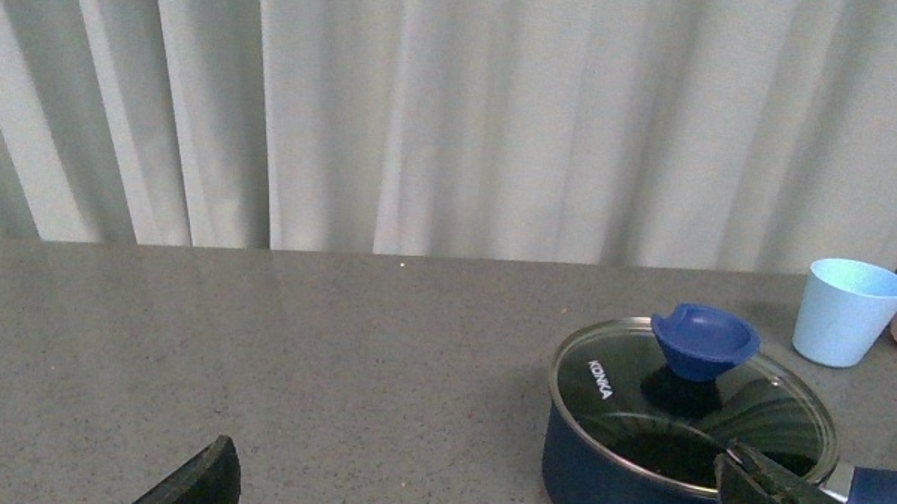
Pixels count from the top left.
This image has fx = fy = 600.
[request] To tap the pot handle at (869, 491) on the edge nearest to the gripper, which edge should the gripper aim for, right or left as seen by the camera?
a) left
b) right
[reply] a) left
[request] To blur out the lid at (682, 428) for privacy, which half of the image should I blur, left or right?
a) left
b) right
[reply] b) right
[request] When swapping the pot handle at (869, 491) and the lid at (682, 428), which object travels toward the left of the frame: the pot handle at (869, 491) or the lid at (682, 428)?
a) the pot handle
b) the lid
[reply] a) the pot handle
